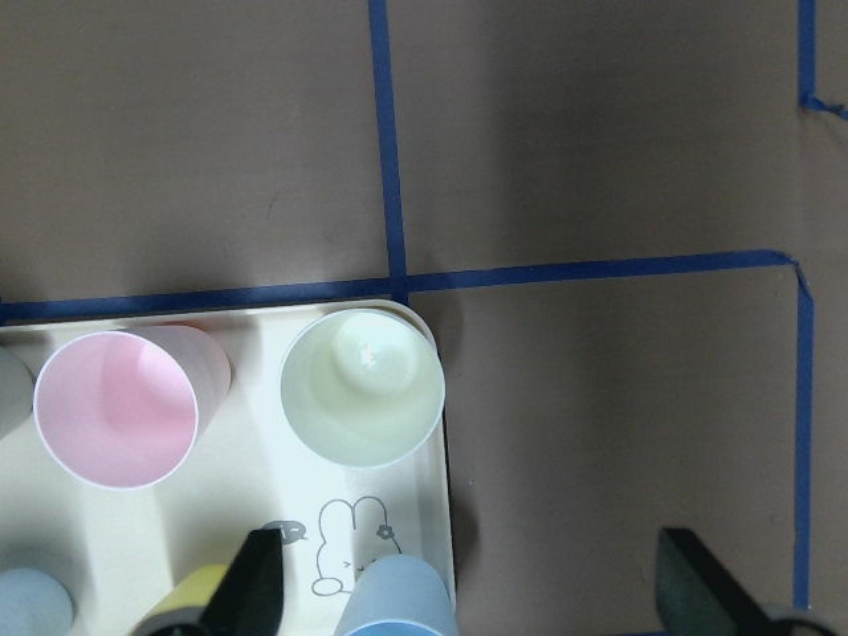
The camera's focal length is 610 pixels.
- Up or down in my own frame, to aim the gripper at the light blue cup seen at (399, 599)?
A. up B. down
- B
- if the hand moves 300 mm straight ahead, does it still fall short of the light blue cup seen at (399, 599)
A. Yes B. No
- B
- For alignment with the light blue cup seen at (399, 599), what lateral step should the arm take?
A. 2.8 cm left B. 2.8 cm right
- A
